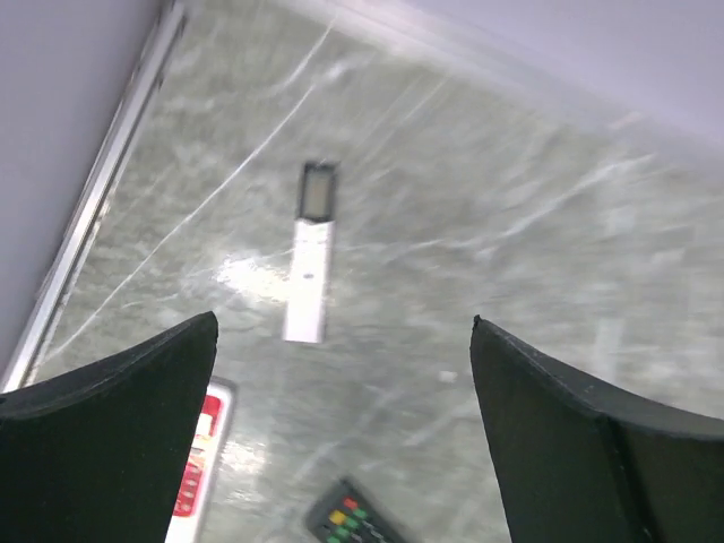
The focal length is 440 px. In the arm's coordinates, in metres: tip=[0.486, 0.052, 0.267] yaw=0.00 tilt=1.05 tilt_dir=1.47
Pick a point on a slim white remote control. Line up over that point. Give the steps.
Slim white remote control: at (310, 269)
Spot straight below the gripper: (308, 337)
Offset right in the image ≈ 0.000 m
Offset up in the image ≈ 0.055 m
Image right, in the arm's axes = (cos(yaw), sin(yaw)) = (cos(0.00), sin(0.00)) = (1.000, 0.000)
Image up, in the arm's axes = (-sin(yaw), cos(yaw)) = (0.000, 1.000)
Move = offset right * image right + offset up * image up = 0.000 * (1.000, 0.000) + 0.055 * (0.000, 1.000) = (0.000, 0.055) m
Target = tip + move = (0.486, 0.052) + (0.000, 0.055) = (0.486, 0.107) m
Distance to move = sqrt(0.000^2 + 0.055^2) = 0.055 m
Already lined up (within 0.02 m)? 0.055 >= 0.02, so no
